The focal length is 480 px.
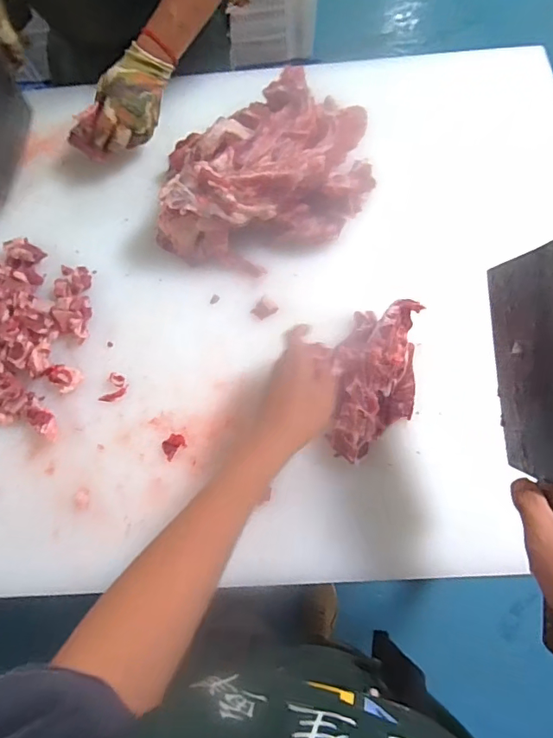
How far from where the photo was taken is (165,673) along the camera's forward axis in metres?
0.338

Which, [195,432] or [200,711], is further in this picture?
[195,432]

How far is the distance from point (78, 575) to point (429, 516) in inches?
16.41

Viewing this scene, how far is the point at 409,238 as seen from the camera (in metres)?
0.657

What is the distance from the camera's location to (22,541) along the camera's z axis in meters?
0.567

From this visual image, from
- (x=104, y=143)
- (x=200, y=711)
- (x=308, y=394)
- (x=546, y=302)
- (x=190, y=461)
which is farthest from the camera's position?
(x=104, y=143)

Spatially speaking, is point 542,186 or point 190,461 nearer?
point 190,461

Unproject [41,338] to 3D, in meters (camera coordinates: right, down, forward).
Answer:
(-0.310, -0.040, 0.634)

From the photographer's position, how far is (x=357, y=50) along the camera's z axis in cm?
175.8

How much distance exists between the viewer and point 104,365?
63.4 centimetres

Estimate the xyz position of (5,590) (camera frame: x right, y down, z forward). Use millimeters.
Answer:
(-308, 252, 547)

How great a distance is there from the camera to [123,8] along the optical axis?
0.645 metres

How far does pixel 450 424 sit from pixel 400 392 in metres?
0.070

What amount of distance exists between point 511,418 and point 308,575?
0.285 m

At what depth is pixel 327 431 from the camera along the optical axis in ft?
1.910

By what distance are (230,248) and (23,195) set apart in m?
0.333

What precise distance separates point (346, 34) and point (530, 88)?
1.268 metres

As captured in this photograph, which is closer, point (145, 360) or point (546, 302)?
point (546, 302)

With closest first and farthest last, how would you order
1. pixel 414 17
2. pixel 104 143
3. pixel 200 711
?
pixel 200 711
pixel 104 143
pixel 414 17

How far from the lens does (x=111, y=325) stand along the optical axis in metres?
0.652

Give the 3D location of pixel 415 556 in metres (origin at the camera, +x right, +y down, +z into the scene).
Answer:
(0.163, 0.221, 0.566)

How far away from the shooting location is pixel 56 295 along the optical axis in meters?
0.654

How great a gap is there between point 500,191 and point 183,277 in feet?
1.534
